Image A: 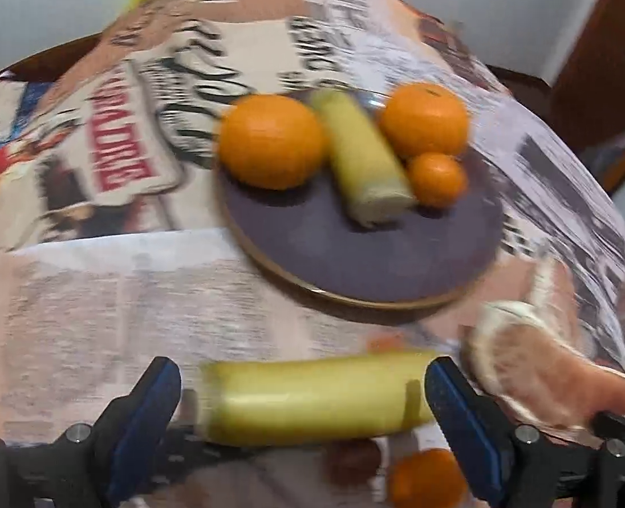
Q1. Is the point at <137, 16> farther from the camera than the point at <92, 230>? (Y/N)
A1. Y

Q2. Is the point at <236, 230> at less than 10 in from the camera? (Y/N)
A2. Y

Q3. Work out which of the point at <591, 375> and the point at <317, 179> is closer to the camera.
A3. point at <591, 375>

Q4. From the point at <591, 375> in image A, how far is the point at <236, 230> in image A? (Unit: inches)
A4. 8

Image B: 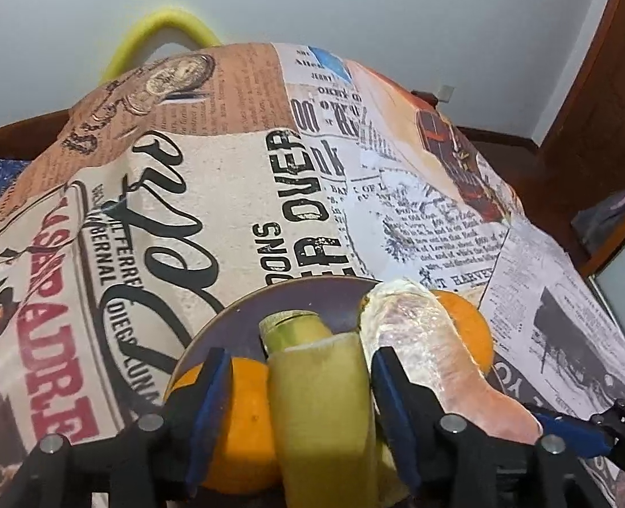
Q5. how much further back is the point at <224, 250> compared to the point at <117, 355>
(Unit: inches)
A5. 3

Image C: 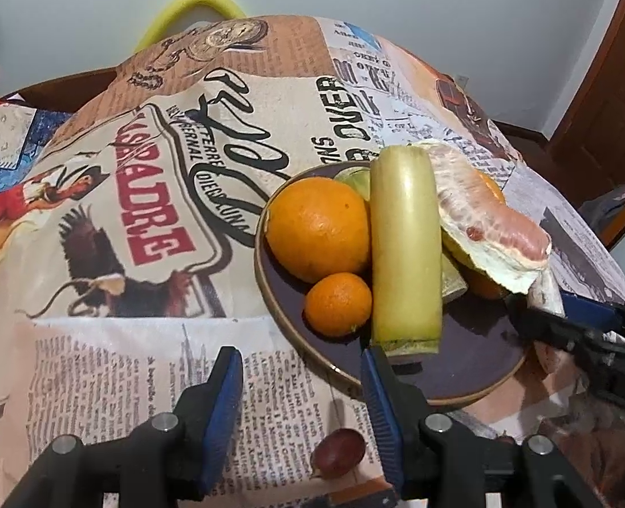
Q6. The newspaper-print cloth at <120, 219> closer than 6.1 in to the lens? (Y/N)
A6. N

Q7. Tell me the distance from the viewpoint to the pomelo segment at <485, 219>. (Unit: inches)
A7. 7

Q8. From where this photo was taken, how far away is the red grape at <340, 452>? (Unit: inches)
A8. 5

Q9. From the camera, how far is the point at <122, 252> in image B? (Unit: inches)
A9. 9

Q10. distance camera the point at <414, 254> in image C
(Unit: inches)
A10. 6

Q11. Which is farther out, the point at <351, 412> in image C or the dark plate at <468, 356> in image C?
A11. dark plate at <468, 356> in image C

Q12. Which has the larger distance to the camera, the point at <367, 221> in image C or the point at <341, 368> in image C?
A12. point at <367, 221> in image C

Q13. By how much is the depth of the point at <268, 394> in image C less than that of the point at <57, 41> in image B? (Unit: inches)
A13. 26

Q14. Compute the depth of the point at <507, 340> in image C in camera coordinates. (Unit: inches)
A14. 8

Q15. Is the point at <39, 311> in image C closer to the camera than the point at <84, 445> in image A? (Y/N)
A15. N

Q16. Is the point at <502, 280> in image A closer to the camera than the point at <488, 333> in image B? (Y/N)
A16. N

